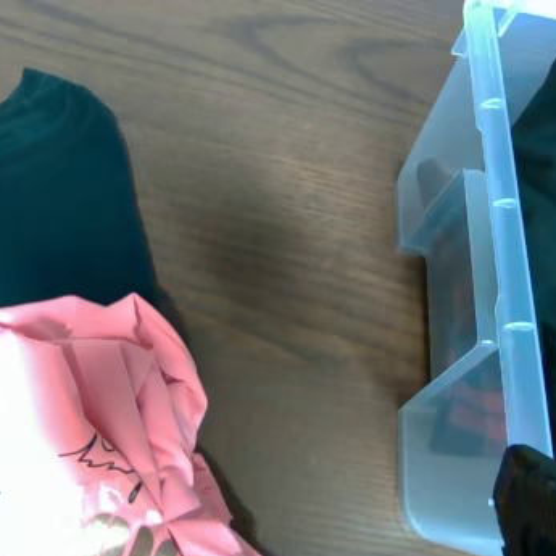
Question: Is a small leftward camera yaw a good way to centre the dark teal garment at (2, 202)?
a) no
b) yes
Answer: b) yes

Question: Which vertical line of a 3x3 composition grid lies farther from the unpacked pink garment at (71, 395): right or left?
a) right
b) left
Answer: a) right

